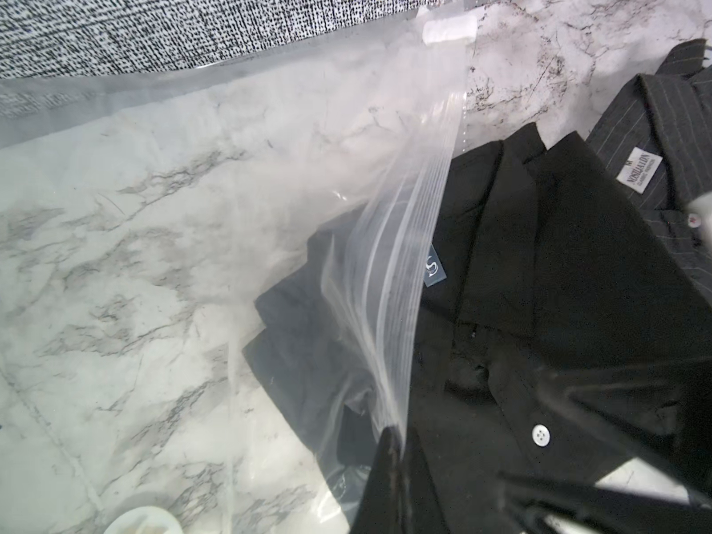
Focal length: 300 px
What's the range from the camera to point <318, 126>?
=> Approximately 0.262 m
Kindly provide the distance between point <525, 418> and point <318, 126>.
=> Approximately 0.258 m
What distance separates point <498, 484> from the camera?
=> Approximately 0.090 m
